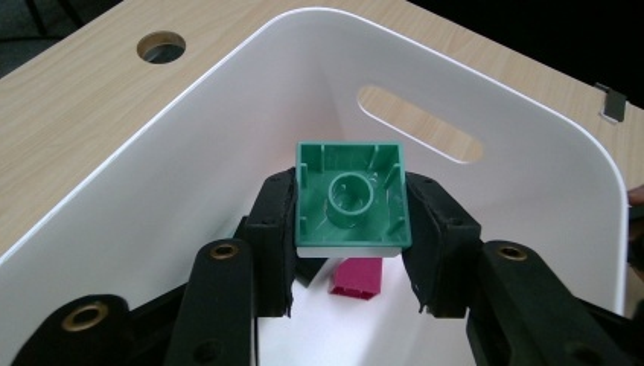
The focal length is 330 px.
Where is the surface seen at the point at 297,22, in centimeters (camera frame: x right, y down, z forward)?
(-1.3, -8.4, 17.3)

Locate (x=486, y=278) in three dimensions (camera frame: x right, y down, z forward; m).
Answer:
(0.034, 0.020, 0.068)

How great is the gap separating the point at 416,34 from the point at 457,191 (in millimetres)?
257

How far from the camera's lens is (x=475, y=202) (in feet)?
0.74

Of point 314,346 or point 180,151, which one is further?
point 314,346

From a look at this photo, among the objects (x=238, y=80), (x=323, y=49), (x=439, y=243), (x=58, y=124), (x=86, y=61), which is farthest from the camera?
(x=86, y=61)

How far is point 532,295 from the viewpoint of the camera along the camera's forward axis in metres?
0.06

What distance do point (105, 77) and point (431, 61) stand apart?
31.4cm

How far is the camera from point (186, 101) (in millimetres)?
140

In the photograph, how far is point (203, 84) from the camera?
5.64 inches

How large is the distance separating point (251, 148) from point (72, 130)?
0.20 meters

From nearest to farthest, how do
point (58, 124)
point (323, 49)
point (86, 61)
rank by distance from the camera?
point (323, 49)
point (58, 124)
point (86, 61)

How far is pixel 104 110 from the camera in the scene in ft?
1.00

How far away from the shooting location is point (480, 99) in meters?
0.17

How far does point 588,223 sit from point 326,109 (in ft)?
0.52

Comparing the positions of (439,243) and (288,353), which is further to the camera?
(288,353)

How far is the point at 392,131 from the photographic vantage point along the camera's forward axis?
0.727 ft

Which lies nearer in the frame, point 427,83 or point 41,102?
point 427,83

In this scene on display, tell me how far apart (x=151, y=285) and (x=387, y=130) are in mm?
177

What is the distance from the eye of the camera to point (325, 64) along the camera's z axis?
0.659ft

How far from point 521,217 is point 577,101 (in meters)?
0.28

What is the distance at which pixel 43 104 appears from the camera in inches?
11.89

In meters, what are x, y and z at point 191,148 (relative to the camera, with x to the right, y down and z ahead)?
(-0.064, -0.017, 0.161)
